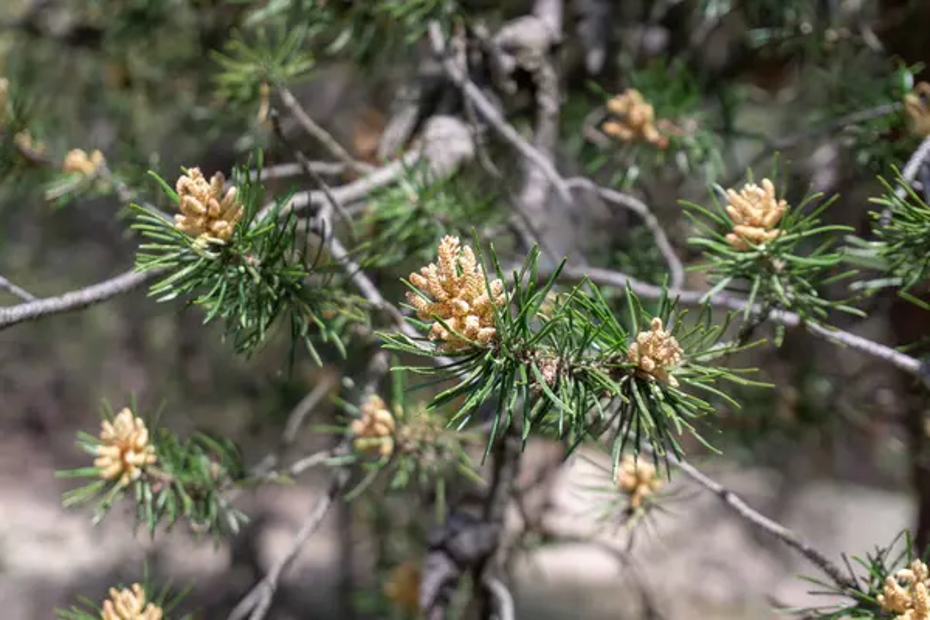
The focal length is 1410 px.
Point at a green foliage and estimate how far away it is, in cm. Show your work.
Location: (580, 366)
Opposite edges: (385, 341), (750, 382)
Span in the image = √((750 − 385)² + (382 − 341)²) = 367 px
Actual span ≈ 10.3 cm
Depth = focal length × actual span ÷ span in the image = 1410 × 10.3 ÷ 367 = 39.6 cm
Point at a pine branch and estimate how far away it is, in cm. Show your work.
Location: (741, 306)
Opposite edges: (540, 272), (927, 365)
Span in the image = √((927 − 540)² + (365 − 272)²) = 398 px
Actual span ≈ 12.7 cm
Depth = focal length × actual span ÷ span in the image = 1410 × 12.7 ÷ 398 = 45.0 cm
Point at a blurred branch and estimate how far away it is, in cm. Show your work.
Location: (764, 523)
Opposite edges: (644, 447), (856, 588)
Span in the image = √((856 − 644)² + (588 − 447)²) = 255 px
Actual span ≈ 8.2 cm
Depth = focal length × actual span ÷ span in the image = 1410 × 8.2 ÷ 255 = 45.3 cm
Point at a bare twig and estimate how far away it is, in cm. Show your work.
Location: (430, 152)
Opposite edges: (262, 213), (470, 135)
Span in the image = √((470 − 262)² + (213 − 135)²) = 222 px
Actual span ≈ 8.9 cm
Depth = focal length × actual span ÷ span in the image = 1410 × 8.9 ÷ 222 = 56.5 cm
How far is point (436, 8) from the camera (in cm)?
54.9
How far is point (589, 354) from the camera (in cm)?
40.5
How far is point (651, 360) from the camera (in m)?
0.390
